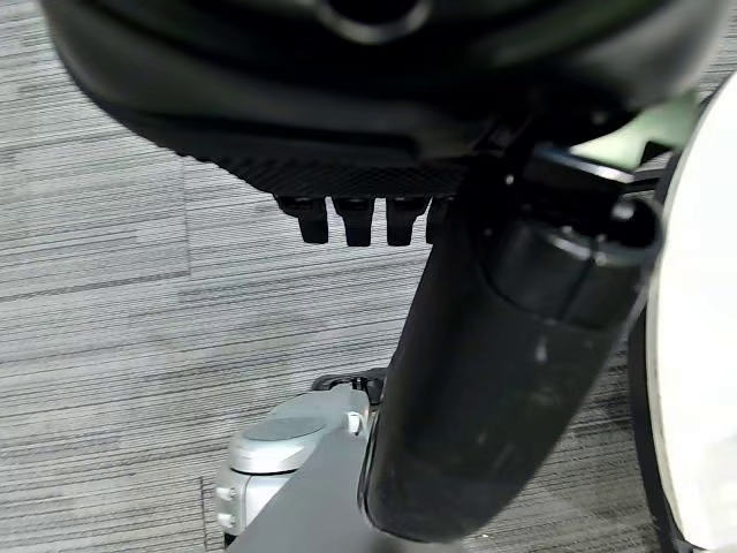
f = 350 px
Find the real distance, not the image one, between the spot at pixel [713, 294] and the spot at pixel [517, 236]. [centimetres] 27.4
Tell me the distance from the camera to the spot at pixel [713, 294]. [centimetres] 23.2
What's the straight distance from the spot at pixel [342, 482] over to the spot at pixel [719, 105] (centimetres)? 37.6
The spot at pixel [517, 236] and the spot at pixel [719, 105]: which of them is farther from the lens? spot at pixel [719, 105]
I'd like the distance from the camera to the spot at pixel [692, 254]. [centimetres] 23.6
Depth of the spot at pixel [595, 322] from the viewer (centimetres)? 4.6
